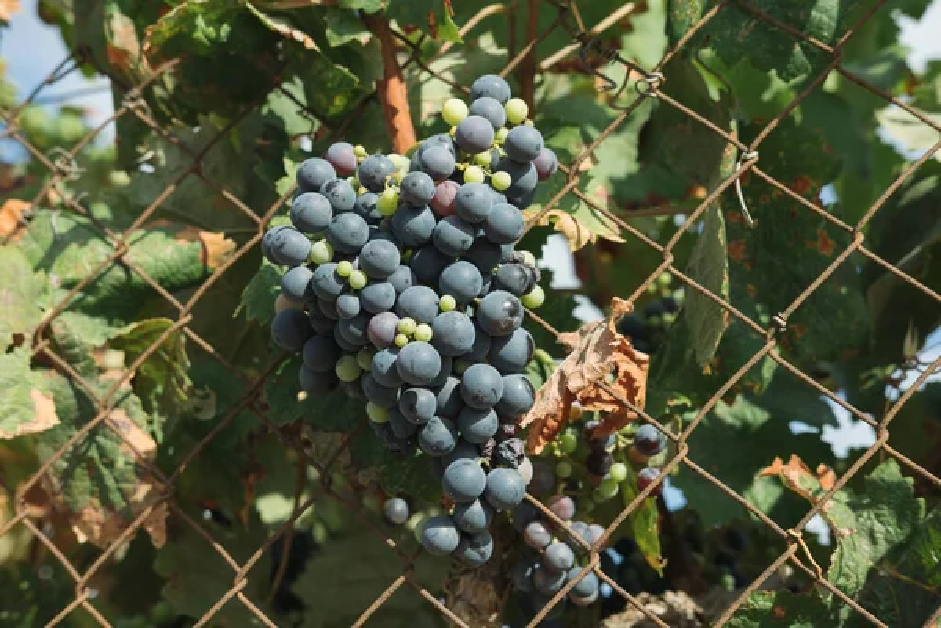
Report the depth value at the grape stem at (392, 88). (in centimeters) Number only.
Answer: 71.8
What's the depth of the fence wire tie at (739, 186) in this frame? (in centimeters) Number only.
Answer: 68.6
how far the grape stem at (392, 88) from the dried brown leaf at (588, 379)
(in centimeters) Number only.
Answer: 15.3
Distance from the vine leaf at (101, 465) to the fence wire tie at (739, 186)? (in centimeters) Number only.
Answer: 27.6
